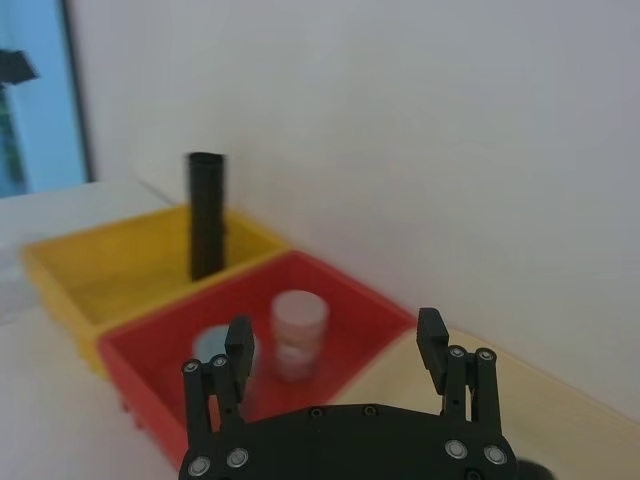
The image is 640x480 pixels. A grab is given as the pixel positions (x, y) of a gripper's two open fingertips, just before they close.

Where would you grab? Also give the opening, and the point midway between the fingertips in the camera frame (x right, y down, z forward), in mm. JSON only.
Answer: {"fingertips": [[260, 328], [334, 336]], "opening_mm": 71, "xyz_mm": [-23, 88, 377]}

